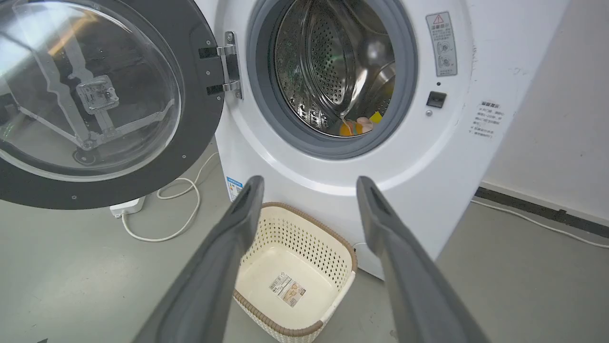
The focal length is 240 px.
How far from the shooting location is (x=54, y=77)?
0.979 ft

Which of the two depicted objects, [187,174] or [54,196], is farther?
[187,174]

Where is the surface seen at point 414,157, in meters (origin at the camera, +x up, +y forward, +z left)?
(0.021, 0.399, -0.191)

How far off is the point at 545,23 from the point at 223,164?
0.701 metres

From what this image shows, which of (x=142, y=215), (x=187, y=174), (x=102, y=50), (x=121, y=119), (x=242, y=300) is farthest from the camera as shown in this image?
(x=187, y=174)

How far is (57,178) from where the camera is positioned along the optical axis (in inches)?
13.70

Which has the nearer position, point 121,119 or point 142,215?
point 121,119

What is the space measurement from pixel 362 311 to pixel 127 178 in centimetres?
60.1

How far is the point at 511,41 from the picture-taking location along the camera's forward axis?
0.828ft

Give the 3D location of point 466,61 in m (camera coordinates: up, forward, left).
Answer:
(0.141, 0.295, -0.212)

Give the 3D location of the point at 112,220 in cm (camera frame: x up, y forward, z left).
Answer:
(-17.5, 77.9, 65.1)

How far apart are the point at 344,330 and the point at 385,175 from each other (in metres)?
0.365

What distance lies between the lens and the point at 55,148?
33.7 cm

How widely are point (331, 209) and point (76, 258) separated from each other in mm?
762

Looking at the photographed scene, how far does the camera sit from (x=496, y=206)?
2.713 feet

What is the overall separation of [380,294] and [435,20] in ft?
1.914

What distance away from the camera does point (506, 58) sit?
26.2 centimetres

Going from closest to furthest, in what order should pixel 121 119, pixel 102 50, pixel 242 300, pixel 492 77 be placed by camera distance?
pixel 492 77
pixel 102 50
pixel 121 119
pixel 242 300

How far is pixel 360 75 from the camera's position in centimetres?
75.6

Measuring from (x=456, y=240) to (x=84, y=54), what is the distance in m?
0.956

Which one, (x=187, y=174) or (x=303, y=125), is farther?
(x=187, y=174)

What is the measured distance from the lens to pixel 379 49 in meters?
0.688

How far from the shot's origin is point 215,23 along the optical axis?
1.541 ft
